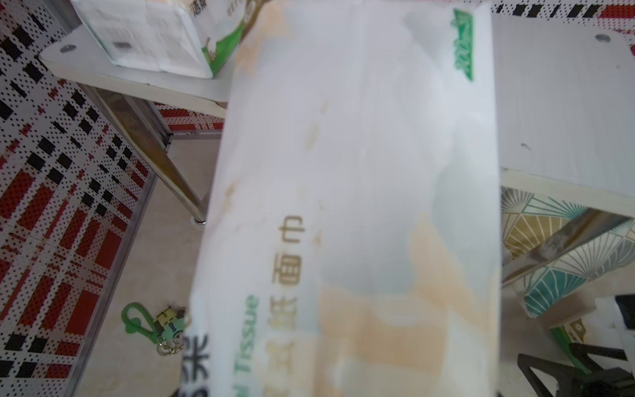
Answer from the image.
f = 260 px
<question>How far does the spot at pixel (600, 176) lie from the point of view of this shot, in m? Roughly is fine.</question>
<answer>Somewhere near 0.16 m.</answer>
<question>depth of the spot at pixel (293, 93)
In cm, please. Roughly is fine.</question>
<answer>About 8 cm from the camera.</answer>
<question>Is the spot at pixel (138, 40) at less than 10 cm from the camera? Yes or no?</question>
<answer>No.</answer>
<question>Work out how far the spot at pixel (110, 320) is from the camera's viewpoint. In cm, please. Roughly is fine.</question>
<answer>47 cm, roughly.</answer>
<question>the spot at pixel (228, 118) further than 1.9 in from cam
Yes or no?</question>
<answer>Yes.</answer>
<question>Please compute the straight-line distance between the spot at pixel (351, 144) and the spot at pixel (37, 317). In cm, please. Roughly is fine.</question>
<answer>Best guess: 59 cm.</answer>
